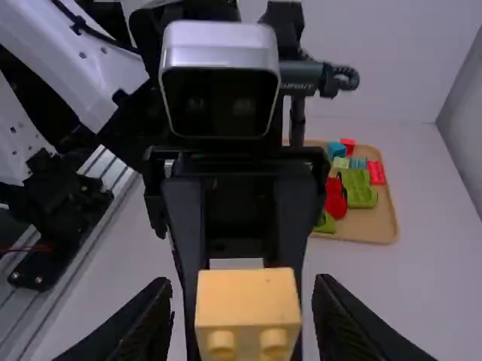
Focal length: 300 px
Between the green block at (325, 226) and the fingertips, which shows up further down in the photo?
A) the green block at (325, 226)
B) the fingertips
B
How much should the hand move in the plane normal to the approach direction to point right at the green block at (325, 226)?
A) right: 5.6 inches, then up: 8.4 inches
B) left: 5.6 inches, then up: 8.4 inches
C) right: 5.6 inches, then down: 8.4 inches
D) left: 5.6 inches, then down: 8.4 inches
C
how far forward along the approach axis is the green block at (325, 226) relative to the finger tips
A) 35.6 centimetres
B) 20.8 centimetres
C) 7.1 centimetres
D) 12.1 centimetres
A
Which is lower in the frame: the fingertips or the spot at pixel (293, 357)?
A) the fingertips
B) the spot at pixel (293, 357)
B
